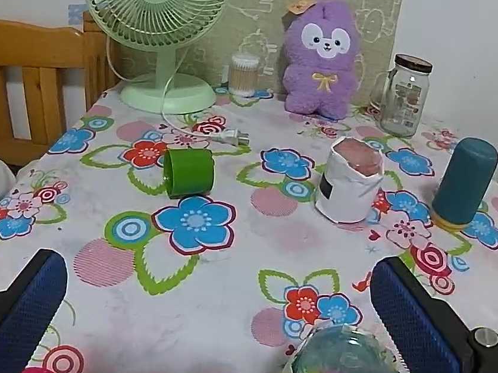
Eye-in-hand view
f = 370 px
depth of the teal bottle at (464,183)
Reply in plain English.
The teal bottle at (464,183) sits about 0.351 meters away.

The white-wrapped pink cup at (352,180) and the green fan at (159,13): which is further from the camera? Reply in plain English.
The farther one is the green fan.

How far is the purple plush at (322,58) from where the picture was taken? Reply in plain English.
0.610 meters.

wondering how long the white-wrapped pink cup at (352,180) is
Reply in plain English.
Around 0.094 meters long.

